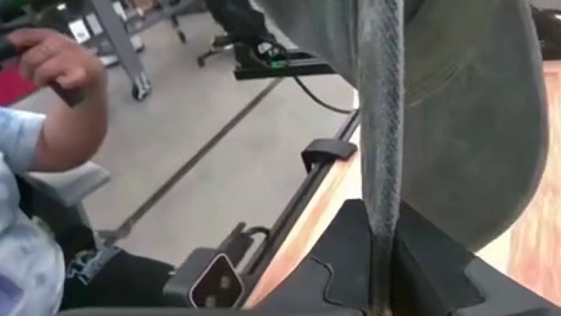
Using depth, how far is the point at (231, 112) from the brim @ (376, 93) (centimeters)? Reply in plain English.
Taking depth into account, the point at (231, 112) and the brim @ (376, 93) are 280.3 cm apart.
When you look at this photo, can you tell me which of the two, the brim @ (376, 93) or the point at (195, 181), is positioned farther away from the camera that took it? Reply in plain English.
In this photo, of the brim @ (376, 93) and the point at (195, 181), the more distant one is the point at (195, 181).
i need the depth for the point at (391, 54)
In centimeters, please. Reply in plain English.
The depth of the point at (391, 54) is 8.0 cm.
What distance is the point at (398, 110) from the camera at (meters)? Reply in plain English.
Seen from the camera, the point at (398, 110) lies at a depth of 0.082 m.
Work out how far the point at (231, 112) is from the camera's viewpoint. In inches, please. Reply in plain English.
From the lens, the point at (231, 112) is about 112.4 in away.
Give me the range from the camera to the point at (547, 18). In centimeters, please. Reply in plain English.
The depth of the point at (547, 18) is 50.0 cm.
